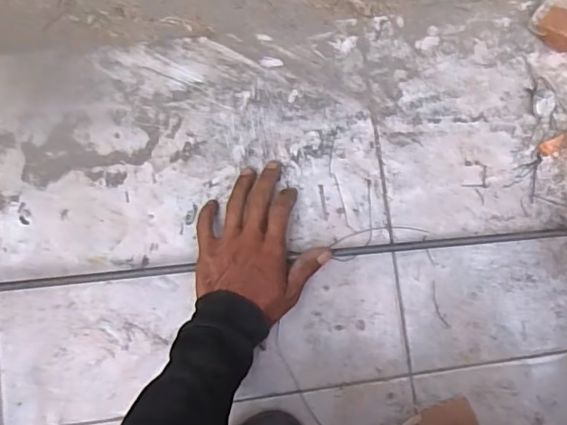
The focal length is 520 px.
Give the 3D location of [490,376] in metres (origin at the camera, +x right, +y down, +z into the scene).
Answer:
(0.210, 0.164, 0.502)

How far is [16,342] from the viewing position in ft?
1.800

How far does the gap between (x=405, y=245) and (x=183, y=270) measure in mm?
222

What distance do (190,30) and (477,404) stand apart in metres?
0.482

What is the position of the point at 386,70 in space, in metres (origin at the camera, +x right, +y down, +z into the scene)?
(0.112, -0.151, 0.532)

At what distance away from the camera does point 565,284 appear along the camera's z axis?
0.503 meters

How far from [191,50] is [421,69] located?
241 millimetres

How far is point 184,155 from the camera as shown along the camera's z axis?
1.789ft

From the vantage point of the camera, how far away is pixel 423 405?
1.669ft

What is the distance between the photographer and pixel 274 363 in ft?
1.722

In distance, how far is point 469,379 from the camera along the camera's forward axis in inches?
19.80

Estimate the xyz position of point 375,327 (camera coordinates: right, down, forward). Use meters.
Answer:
(0.096, 0.115, 0.520)

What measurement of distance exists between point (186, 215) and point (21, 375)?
221mm

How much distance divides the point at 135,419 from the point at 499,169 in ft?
1.319

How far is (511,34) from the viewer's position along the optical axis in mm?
521

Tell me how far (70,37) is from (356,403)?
0.474m

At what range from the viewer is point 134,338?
1.770 feet

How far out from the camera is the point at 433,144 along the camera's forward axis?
524mm
